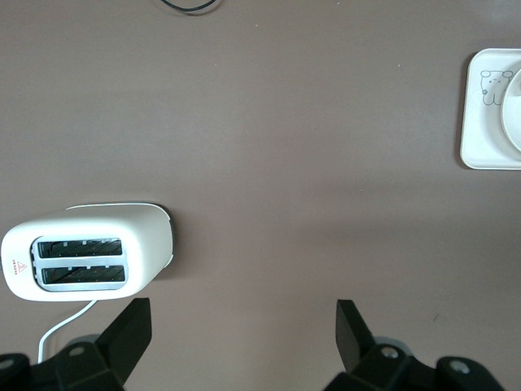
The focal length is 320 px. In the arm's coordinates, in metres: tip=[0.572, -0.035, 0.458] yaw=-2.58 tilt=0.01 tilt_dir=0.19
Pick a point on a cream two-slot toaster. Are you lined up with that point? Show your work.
Cream two-slot toaster: at (85, 253)
Where the gripper would land: (260, 210)
Error right in the picture ≈ -0.284 m
Error up in the picture ≈ -0.049 m
Picture right, in the arm's axes = (cos(yaw), sin(yaw)) = (cos(-2.58), sin(-2.58)) = (-0.846, -0.533)
Picture up, in the arm's axes = (-sin(yaw), cos(yaw)) = (0.533, -0.846)
Move = error right × picture right + error up × picture up = -0.284 × (-0.846, -0.533) + (-0.049) × (0.533, -0.846) = (0.214, 0.193) m
Goal = tip + move = (0.572, -0.035) + (0.214, 0.193) = (0.786, 0.158) m
Distance to move = √(0.214² + 0.193²) = 0.288 m
Lined up (within 0.02 m)? 0.288 ≥ 0.02, so no
